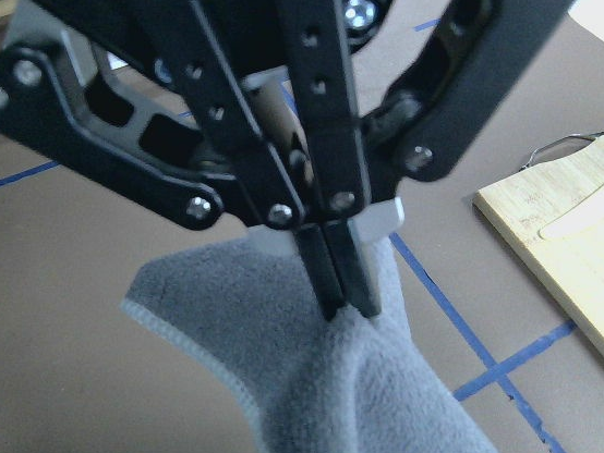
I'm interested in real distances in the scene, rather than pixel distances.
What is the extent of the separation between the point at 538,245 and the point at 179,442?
34.9cm

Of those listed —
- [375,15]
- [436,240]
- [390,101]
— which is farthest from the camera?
[436,240]

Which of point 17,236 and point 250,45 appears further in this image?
point 17,236

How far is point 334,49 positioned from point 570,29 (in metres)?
0.70

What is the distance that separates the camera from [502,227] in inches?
18.92

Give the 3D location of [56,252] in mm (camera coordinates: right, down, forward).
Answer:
(-236, 25, 477)

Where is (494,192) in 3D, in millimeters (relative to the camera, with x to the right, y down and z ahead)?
(187, -34, 496)

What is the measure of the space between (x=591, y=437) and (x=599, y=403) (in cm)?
2.8

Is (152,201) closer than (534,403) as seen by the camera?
Yes

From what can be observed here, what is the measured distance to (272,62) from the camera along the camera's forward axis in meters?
0.10

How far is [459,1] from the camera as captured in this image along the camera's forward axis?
0.317 ft

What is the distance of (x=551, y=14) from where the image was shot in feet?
0.29

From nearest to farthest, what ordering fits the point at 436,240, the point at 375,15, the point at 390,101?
the point at 375,15
the point at 390,101
the point at 436,240

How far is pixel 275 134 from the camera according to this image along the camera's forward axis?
11.5 centimetres

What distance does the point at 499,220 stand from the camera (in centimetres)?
48.1

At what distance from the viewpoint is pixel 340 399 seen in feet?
0.51

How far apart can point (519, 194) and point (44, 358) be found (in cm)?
45.6

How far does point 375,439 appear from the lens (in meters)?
0.17

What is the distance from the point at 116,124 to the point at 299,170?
4.6cm

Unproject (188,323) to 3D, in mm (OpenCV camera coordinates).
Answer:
(-41, 35, 180)

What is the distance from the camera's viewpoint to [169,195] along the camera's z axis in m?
0.12

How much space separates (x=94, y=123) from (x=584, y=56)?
0.68 m

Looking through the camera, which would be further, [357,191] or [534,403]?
[534,403]
